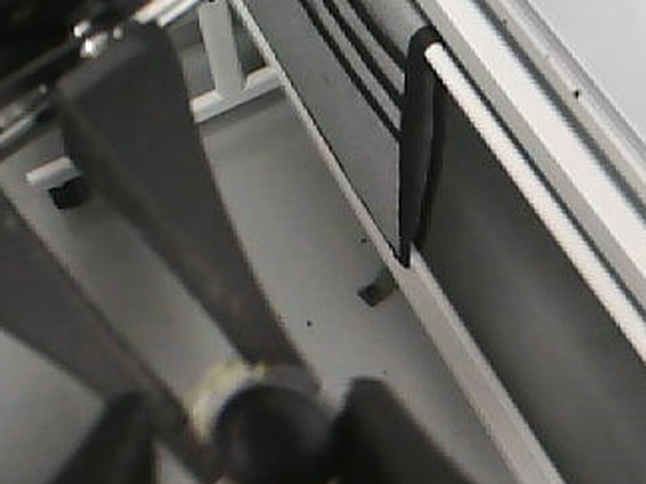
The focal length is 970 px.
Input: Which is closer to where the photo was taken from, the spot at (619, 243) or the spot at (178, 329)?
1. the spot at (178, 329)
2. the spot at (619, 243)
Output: 2
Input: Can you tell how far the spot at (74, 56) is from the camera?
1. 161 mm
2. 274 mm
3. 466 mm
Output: 1
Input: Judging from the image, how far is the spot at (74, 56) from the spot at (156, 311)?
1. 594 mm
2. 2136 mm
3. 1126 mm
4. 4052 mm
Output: 3
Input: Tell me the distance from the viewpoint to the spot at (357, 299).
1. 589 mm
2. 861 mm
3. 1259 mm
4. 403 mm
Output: 3
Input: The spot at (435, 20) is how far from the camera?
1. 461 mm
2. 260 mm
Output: 1
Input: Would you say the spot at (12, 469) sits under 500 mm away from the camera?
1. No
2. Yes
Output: 1
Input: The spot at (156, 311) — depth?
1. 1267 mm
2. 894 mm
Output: 1
